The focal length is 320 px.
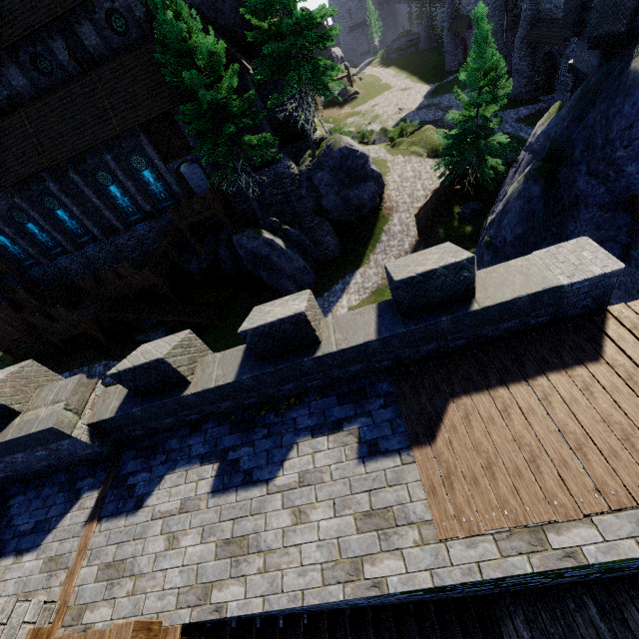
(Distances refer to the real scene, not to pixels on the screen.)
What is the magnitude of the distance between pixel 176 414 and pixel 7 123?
2784cm

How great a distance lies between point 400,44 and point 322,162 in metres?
66.4

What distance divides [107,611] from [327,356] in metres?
5.74

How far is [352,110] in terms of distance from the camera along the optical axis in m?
51.1

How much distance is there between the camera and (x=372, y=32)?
235 ft

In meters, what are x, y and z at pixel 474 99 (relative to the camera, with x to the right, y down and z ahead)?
(9.30, -13.19, 19.14)

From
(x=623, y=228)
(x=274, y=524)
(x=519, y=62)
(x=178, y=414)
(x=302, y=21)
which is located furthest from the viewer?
(x=519, y=62)

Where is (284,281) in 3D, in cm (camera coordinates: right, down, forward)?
(-280, -303, 2520)

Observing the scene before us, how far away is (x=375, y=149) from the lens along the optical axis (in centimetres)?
3312

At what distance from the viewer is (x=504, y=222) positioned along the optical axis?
1800 centimetres

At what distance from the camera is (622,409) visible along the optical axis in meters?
4.81

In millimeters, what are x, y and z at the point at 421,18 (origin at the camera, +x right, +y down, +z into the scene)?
(20240, -59534, 63188)

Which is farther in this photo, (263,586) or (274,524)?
(274,524)

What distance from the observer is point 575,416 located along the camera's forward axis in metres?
4.96

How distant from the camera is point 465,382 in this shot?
5906 millimetres

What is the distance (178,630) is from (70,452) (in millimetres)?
4681

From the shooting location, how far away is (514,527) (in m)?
4.36

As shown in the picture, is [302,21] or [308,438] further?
[302,21]

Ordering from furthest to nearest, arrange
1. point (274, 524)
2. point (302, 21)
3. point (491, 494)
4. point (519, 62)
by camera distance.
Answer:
point (519, 62) → point (302, 21) → point (274, 524) → point (491, 494)

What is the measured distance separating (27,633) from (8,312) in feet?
85.8

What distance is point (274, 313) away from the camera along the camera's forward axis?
618 cm

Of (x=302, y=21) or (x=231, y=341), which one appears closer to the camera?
(x=302, y=21)

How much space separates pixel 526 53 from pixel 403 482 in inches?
1738
